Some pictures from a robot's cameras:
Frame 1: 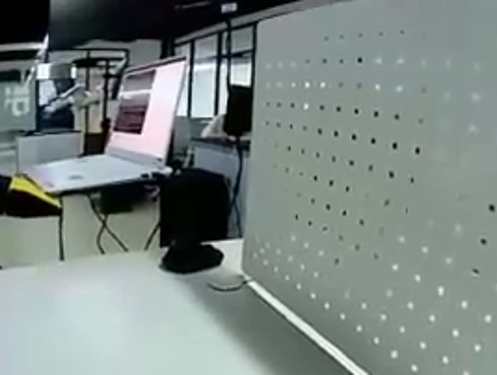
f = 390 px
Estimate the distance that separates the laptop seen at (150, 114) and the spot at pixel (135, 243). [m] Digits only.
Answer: 2.21
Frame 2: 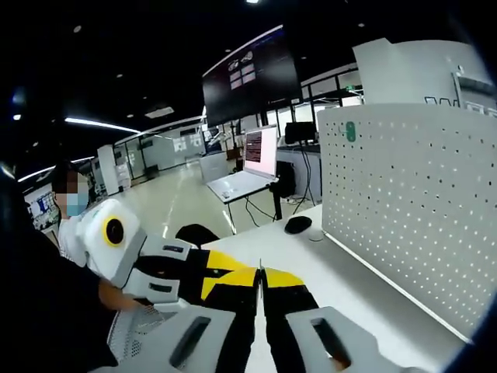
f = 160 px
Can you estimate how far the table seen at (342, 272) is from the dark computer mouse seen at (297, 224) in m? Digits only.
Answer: 0.25
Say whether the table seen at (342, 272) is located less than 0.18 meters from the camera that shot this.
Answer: No
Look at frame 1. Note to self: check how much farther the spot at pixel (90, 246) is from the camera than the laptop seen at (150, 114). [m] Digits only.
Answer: 1.92
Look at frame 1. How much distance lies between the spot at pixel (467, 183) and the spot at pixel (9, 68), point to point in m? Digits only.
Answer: 5.90
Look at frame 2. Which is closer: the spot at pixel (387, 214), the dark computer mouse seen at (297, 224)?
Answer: spot at pixel (387, 214)
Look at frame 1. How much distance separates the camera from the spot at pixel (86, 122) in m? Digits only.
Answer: 4.34
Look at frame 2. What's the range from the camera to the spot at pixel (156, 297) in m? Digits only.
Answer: 0.10
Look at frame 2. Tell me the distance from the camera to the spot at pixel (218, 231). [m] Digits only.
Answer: 2.14
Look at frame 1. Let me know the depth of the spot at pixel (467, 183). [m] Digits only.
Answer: 0.27
